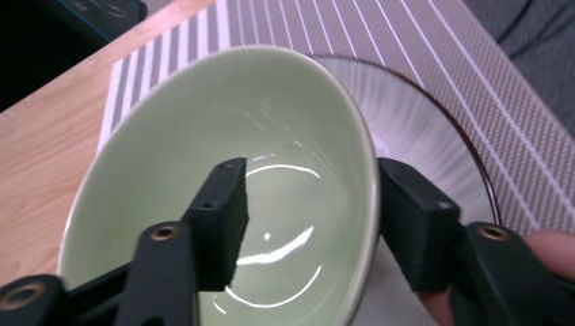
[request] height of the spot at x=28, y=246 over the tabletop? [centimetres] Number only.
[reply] 0
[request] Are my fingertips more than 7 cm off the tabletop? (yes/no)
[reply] No
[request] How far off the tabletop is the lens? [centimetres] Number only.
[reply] 14
